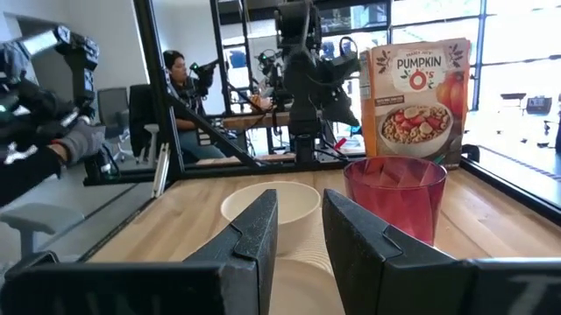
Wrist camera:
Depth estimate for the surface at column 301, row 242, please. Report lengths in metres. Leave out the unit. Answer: 0.426
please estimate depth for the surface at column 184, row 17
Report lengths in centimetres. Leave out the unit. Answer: 373.0
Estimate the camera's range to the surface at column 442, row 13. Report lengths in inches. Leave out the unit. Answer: 154.2
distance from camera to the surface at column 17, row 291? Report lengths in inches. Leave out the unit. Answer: 1.5
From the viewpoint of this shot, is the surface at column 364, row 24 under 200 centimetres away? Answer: No.
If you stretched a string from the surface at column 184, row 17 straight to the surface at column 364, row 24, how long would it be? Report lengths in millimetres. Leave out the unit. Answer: 2481
